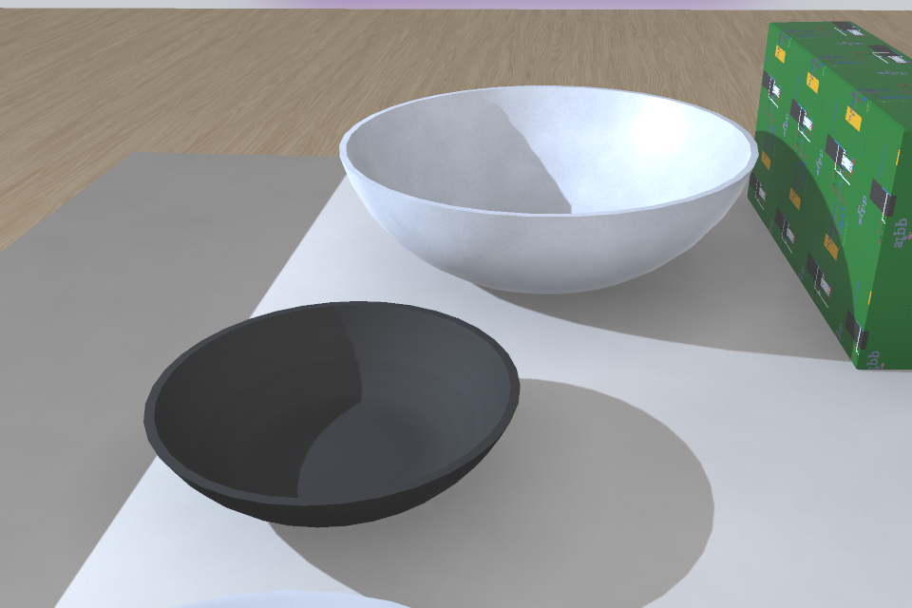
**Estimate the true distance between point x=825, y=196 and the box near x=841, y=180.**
Roughly 0.019 m.

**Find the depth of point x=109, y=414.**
Roughly 0.335 m.

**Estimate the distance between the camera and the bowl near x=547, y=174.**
Roughly 0.494 m.

